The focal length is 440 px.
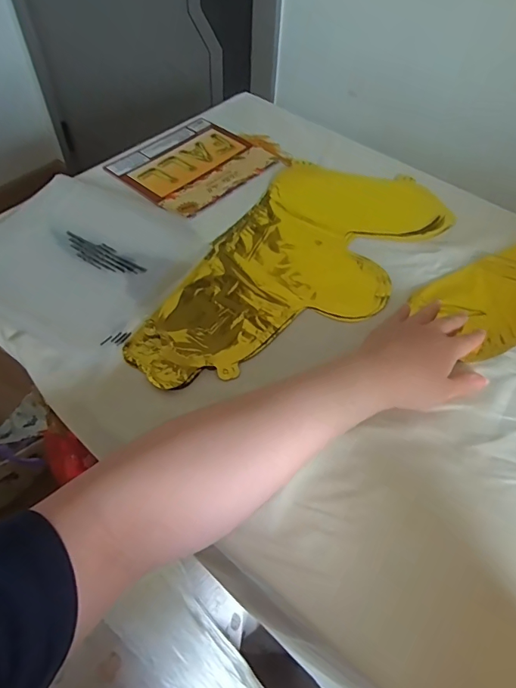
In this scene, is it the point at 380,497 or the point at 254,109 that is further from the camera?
the point at 254,109

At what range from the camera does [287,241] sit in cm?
55.4

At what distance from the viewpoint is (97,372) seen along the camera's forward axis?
0.426 metres

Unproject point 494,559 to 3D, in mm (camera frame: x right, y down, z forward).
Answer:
(186, 169, 349)

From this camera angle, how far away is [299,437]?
34.3 cm

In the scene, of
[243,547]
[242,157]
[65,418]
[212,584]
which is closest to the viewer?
[243,547]

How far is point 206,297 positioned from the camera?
0.480m

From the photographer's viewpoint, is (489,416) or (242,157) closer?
(489,416)

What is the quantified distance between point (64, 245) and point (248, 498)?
1.211ft

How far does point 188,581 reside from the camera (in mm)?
518

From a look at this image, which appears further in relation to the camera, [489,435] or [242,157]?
[242,157]

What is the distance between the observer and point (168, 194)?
0.603 m

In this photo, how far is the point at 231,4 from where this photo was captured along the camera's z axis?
3.007ft

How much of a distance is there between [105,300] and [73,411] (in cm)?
12.8

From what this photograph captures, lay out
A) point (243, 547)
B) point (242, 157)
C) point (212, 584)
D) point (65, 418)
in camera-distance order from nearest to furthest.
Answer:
point (243, 547)
point (65, 418)
point (212, 584)
point (242, 157)

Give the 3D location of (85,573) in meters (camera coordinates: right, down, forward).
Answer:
(-0.108, 0.145, 0.279)

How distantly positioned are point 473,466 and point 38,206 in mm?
576

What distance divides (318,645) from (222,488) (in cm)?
14.5

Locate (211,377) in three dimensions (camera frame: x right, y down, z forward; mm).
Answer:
(-45, 33, 432)

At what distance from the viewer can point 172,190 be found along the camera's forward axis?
60.9 cm

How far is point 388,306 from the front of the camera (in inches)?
19.39

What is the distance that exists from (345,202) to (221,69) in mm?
703

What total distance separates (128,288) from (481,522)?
40.1 cm
